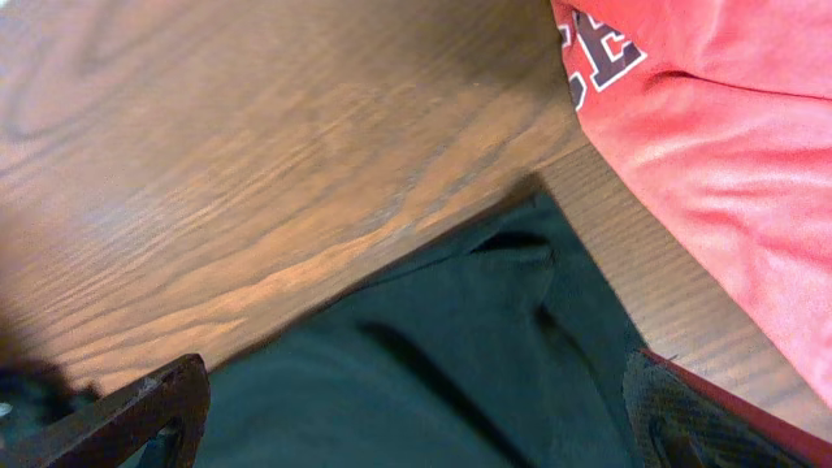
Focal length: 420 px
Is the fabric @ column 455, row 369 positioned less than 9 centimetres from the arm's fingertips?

no

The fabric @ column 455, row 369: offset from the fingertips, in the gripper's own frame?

2.5 centimetres to the right; 11.0 centimetres down; 12.5 centimetres forward

